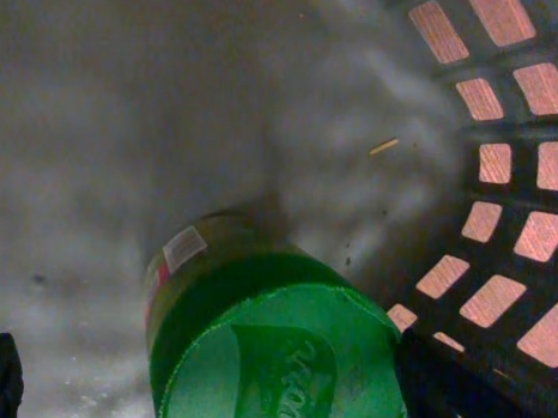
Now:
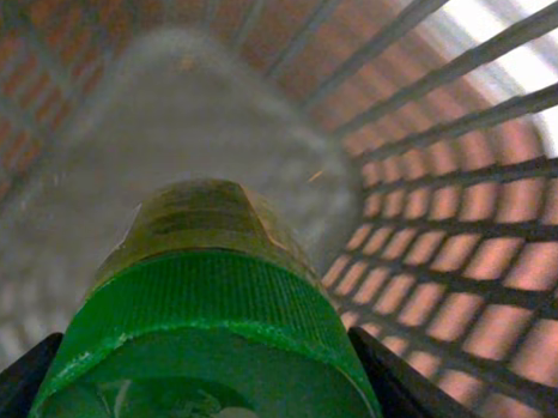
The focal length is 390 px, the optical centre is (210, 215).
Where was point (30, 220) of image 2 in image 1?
out of view
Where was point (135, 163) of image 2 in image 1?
[43, 68]
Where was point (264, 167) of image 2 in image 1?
[297, 117]
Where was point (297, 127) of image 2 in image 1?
[374, 50]
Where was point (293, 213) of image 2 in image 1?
[332, 211]
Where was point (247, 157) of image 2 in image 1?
[269, 93]
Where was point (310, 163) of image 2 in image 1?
[381, 124]
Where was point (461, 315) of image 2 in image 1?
out of view
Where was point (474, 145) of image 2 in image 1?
out of view
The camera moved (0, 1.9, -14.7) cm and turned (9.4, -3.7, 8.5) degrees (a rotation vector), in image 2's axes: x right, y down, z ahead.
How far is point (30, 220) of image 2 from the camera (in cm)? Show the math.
In image 1: out of view, so can't triangulate
Depth by eye ≈ 29.0 cm
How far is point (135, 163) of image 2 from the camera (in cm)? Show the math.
In image 1: (43, 68)
Lens distortion: small
With the camera's turn undone = (43, 68) rotated by (-9.4, 3.7, -8.5) degrees = (64, 162)
Disparity in x = 64 - 135 = -71 px
Pixels from centre = 64 - 210 = -146 px
Depth = (focal length * move right - pixels from centre * move ahead) / disparity = (390 * 0 - (-146) * (-14.7)) / (-71) = (0 - 2146.2) / (-71) = -2146.2 / (-71) = 30.2 cm
